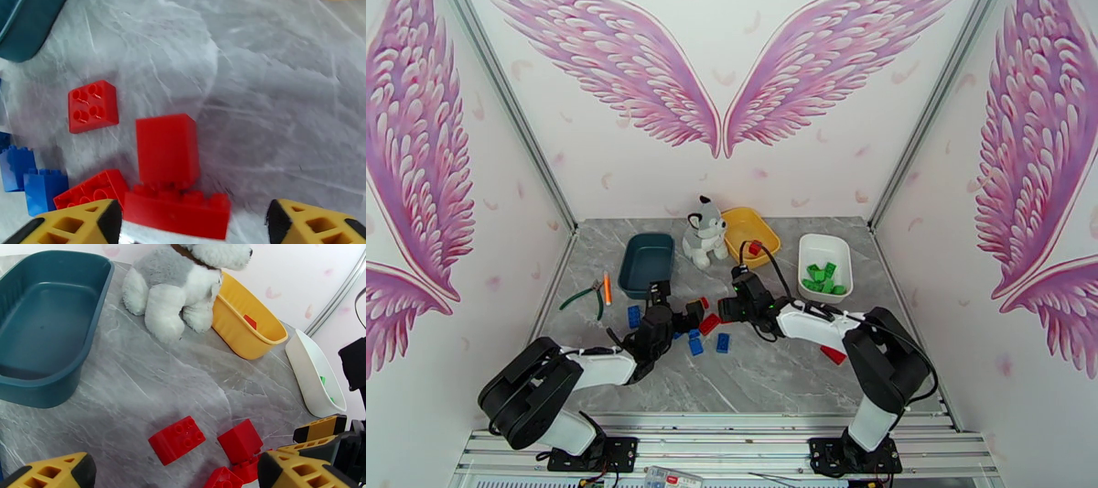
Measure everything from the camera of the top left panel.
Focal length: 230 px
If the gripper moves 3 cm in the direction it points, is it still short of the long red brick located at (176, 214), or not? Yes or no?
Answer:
no
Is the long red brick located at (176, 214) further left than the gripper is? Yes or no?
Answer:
yes
